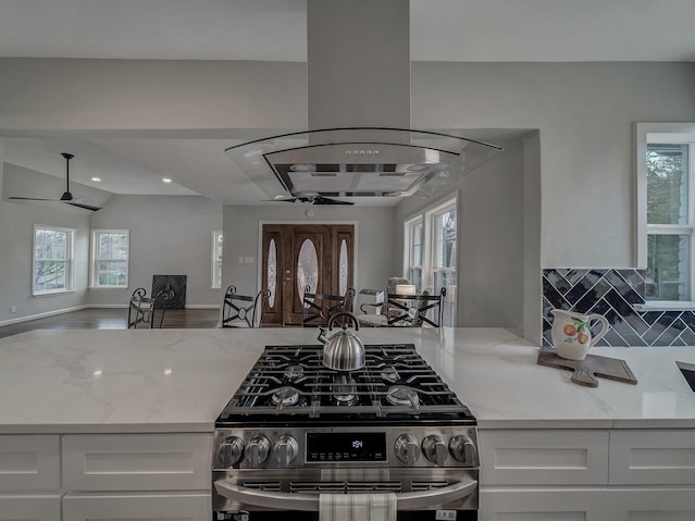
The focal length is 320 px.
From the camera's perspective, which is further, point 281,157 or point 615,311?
point 615,311

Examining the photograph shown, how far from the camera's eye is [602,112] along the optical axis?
169 cm

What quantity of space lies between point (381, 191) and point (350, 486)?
1.13 m

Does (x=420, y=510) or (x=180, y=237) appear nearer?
(x=420, y=510)

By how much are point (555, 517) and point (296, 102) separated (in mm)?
1998

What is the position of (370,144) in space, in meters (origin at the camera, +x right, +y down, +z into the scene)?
(0.07, -0.36, 1.01)

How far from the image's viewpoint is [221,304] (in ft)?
24.9

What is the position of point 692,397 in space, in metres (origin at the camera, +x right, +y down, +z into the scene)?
(1.17, 0.47, 1.10)

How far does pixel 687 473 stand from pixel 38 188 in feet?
25.9

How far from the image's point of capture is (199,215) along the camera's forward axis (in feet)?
25.4

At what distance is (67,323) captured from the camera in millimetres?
5875

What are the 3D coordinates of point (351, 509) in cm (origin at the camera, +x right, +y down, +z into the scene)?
(1, 64, 83)

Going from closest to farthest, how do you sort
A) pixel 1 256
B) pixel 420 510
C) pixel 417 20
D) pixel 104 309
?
1. pixel 420 510
2. pixel 417 20
3. pixel 1 256
4. pixel 104 309

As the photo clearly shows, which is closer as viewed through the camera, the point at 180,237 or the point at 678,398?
the point at 678,398

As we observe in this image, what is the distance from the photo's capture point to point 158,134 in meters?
1.78

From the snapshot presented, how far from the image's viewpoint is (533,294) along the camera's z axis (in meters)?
1.73

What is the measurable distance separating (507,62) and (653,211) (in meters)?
1.16

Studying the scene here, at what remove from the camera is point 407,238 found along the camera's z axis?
5408mm

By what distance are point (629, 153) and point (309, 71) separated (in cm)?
169

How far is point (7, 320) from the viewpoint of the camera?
557 cm

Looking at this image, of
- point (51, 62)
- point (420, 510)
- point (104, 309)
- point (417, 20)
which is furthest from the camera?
point (104, 309)

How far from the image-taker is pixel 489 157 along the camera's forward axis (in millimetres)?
1134

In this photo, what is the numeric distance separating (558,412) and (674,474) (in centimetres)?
39
